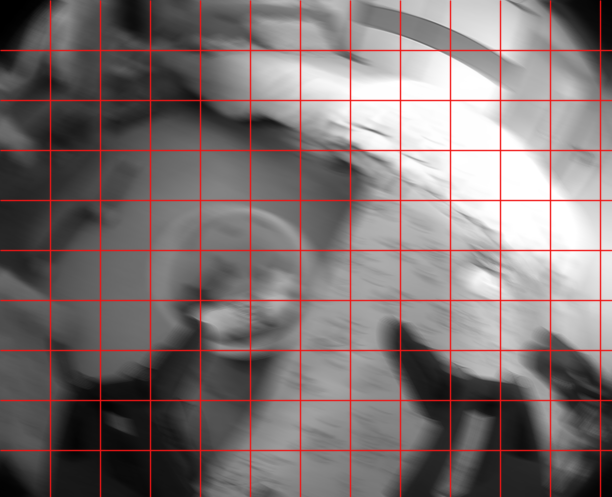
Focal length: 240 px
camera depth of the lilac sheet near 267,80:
25.0 inches
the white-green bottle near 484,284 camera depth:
10.0 inches
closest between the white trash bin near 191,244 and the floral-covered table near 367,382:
the floral-covered table
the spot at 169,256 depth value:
9.7 inches
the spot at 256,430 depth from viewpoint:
6.3 inches
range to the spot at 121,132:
35.8 inches
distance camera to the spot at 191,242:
11.3 inches
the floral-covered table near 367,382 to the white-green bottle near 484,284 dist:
8.6 inches
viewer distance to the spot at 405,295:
10.4 inches
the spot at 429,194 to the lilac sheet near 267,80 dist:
25.9 inches
